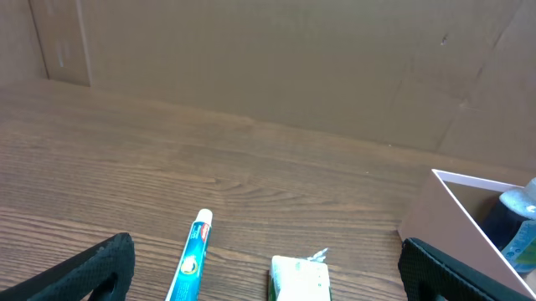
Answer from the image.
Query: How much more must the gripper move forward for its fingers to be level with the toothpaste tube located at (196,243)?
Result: 5.3 inches
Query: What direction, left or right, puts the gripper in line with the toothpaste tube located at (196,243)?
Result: left
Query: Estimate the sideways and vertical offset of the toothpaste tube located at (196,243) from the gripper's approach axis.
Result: 2.9 inches to the left, 5.2 inches down
